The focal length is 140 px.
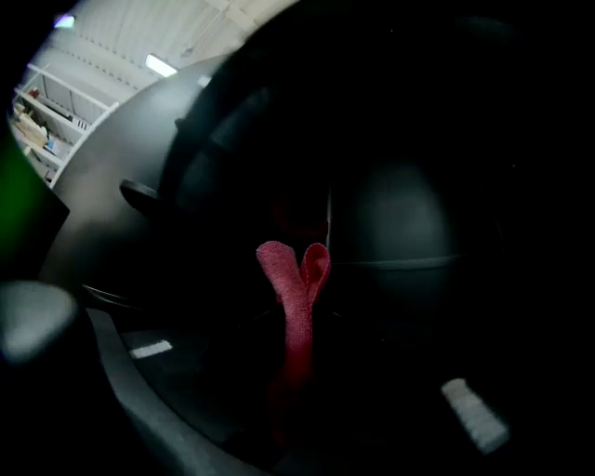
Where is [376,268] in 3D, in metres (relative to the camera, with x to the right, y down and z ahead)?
(0.118, 0.050, 0.194)

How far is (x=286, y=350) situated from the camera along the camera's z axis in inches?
3.25

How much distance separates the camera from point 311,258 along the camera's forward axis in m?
0.116

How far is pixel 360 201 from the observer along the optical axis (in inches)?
9.74

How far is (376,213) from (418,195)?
0.256ft

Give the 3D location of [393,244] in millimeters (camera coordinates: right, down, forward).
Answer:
(145, 13, 192)

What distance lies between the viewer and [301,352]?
0.263 ft

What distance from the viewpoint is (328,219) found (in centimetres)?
26.8

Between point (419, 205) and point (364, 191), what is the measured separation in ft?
0.331

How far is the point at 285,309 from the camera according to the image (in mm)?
90

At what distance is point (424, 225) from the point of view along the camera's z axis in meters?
0.171

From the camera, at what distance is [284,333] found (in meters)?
0.088

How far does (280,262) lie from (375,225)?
0.611 ft

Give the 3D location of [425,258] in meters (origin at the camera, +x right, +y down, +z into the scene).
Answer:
(0.177, 0.033, 0.158)

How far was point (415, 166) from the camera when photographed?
201 mm

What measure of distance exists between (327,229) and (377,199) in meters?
0.107
